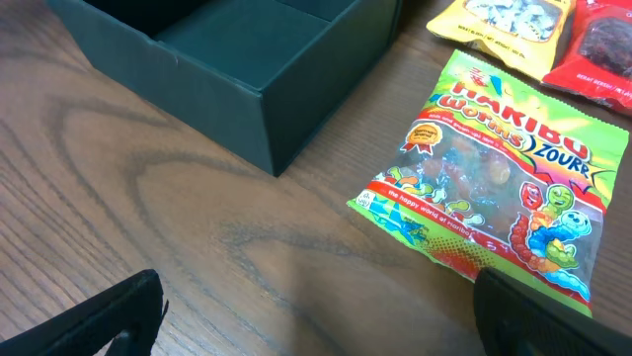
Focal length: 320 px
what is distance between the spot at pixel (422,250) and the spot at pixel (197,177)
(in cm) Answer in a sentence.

The actual distance between the spot at pixel (422,250) and the spot at pixel (197,177) is close to 15.7 cm.

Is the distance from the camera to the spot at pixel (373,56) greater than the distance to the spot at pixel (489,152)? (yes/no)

yes

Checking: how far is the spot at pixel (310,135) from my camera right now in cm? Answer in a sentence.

Relative to the camera, the spot at pixel (310,135) sits at a depth of 24.1 cm.

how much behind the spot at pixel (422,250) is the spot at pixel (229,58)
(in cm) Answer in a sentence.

The distance from the camera to the spot at pixel (229,58) exceeds that to the spot at pixel (422,250) by 9.9 cm.

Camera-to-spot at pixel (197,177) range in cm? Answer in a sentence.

The spot at pixel (197,177) sits 22.6 cm from the camera.

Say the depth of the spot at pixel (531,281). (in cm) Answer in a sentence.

The z-distance from the camera to the spot at pixel (531,281) is 17.6 cm.

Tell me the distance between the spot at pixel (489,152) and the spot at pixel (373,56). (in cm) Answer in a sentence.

A string stretched from the spot at pixel (489,152) to the spot at pixel (373,56) would measure 12.8 cm.

